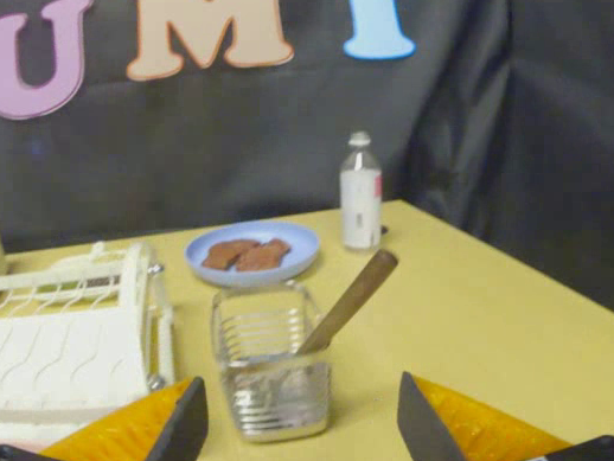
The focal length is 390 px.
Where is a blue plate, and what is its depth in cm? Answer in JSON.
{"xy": [257, 230], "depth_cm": 62.6}
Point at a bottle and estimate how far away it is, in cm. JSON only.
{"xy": [358, 171], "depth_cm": 52.6}
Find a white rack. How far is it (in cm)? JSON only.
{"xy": [16, 372], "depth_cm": 28.5}
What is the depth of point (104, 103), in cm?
67.1
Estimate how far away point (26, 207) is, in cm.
69.7
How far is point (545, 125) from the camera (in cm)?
77.0
